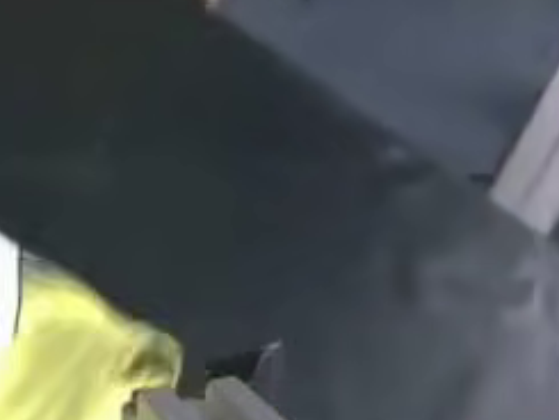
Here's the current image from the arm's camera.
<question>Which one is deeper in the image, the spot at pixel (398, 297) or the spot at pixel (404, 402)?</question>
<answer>spot at pixel (398, 297)</answer>
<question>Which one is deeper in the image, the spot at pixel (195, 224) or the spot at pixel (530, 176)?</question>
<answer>spot at pixel (530, 176)</answer>
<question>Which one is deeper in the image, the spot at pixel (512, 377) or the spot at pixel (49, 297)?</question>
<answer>spot at pixel (512, 377)</answer>
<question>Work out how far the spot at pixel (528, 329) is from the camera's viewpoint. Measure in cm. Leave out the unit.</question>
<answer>41.1</answer>
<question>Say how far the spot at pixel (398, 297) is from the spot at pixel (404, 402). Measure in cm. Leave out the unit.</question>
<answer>7.2</answer>
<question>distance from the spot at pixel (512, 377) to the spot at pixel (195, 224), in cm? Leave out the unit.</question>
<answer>17.8</answer>
